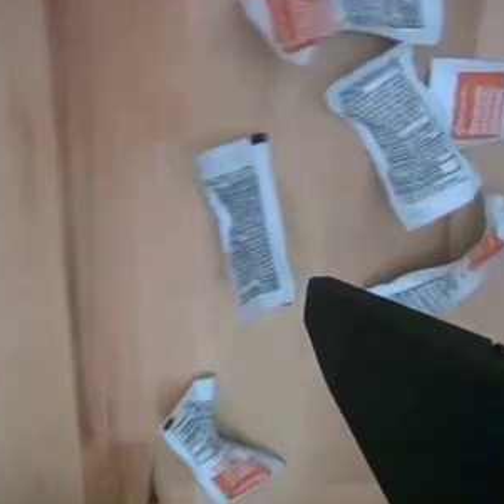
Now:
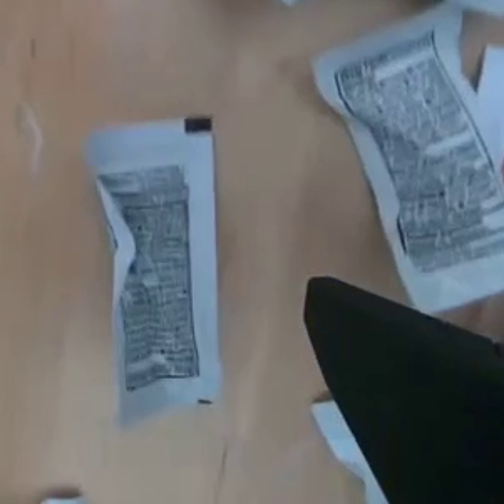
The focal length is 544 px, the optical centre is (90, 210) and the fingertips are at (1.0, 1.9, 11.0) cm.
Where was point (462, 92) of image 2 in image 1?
[420, 91]
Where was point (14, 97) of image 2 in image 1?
[145, 141]
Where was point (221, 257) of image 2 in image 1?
[284, 215]
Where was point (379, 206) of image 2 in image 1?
[377, 167]
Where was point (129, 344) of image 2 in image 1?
[237, 277]
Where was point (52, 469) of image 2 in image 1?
[198, 361]
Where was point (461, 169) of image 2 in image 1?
[424, 140]
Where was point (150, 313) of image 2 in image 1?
[246, 256]
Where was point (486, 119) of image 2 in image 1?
[436, 105]
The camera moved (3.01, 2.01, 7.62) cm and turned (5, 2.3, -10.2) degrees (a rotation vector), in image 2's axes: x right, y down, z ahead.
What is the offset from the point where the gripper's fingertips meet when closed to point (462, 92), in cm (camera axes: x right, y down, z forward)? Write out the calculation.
Same point in image 1: (420, 91)
Lens distortion: small
Without the rotation = (420, 91) rotated by (-5, -2.3, 10.2) degrees = (399, 198)
Disparity in y = 198 - 92 = 106 px
Pixels from centre = 198 - 210 = -12 px
Depth = (focal length * move down - pixels from centre * move ahead) / disparity = (544 * 2.01 - (-12) * 7.62) / 106 = (1093.44 - (-91.44)) / 106 = 1184.88 / 106 = 11.2 cm
Right of the camera = (x - centre x) * depth / focal length = (462 - 90) * 11.2 / 544 = 7.7 cm
Down from the camera = (y - centre y) * depth / focal length = (92 - 210) * 11.2 / 544 = -2.4 cm
Offset = (right, down, depth) - fingertips = (7.7, -2.4, 11.2) - (1.0, 1.9, 11.0) = (6.7, -4.3, 0.2) cm
Between the fingers? no
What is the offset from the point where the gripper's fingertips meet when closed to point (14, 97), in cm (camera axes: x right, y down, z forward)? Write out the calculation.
Same point in image 1: (145, 141)
Lens distortion: small
Without the rotation = (145, 141) rotated by (-5, -2.3, 10.2) degrees = (130, 198)
Disparity in x = 130 - 14 = 116 px
Pixels from centre = 130 - 90 = 40 px
Depth = (focal length * move right - pixels from centre * move ahead) / disparity = (544 * 3.01 - 40 * 7.62) / 116 = (1637.44 - 304.8) / 116 = 1332.64 / 116 = 11.5 cm
Right of the camera = (x - centre x) * depth / focal length = (14 - 90) * 11.5 / 544 = -1.6 cm
Down from the camera = (y - centre y) * depth / focal length = (97 - 210) * 11.5 / 544 = -2.4 cm
Offset = (right, down, depth) - fingertips = (-1.6, -2.4, 11.5) - (1.0, 1.9, 11.0) = (-2.6, -4.3, 0.5) cm
Between the fingers? no
